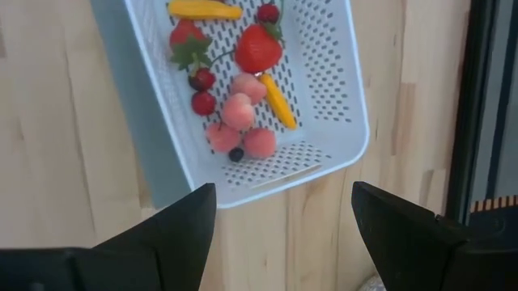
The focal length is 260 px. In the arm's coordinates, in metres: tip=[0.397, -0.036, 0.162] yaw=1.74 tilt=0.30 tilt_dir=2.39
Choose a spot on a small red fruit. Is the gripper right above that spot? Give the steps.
Small red fruit: at (204, 100)
Where the gripper would land: (234, 140)
Error right in the image ≈ -0.026 m
Error up in the image ≈ 0.036 m
Image right, in the arm's axes = (cos(yaw), sin(yaw)) = (cos(1.74), sin(1.74)) = (-0.168, 0.986)
Image up, in the arm's axes = (-sin(yaw), cos(yaw)) = (-0.986, -0.168)
Move = error right × image right + error up × image up = -0.026 × (-0.168, 0.986) + 0.036 × (-0.986, -0.168) = (-0.031, -0.032) m
New position = tip + move = (0.397, -0.036) + (-0.031, -0.032) = (0.366, -0.068) m
Length of the move = √((-0.031)² + (-0.032)²) = 0.045 m
Lined up (within 0.02 m)? 0.045 ≥ 0.02, so no
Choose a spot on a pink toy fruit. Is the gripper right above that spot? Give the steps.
Pink toy fruit: at (260, 142)
Where the gripper would land: (234, 140)
Error right in the image ≈ 0.025 m
Error up in the image ≈ -0.003 m
Image right, in the arm's axes = (cos(yaw), sin(yaw)) = (cos(1.74), sin(1.74)) = (-0.168, 0.986)
Image up, in the arm's axes = (-sin(yaw), cos(yaw)) = (-0.986, -0.168)
Move = error right × image right + error up × image up = 0.025 × (-0.168, 0.986) + (-0.003) × (-0.986, -0.168) = (-0.001, 0.025) m
New position = tip + move = (0.397, -0.036) + (-0.001, 0.025) = (0.396, -0.011) m
Length of the move = √((-0.001)² + 0.025²) = 0.025 m
Lined up (within 0.02 m)? 0.025 ≥ 0.02, so no
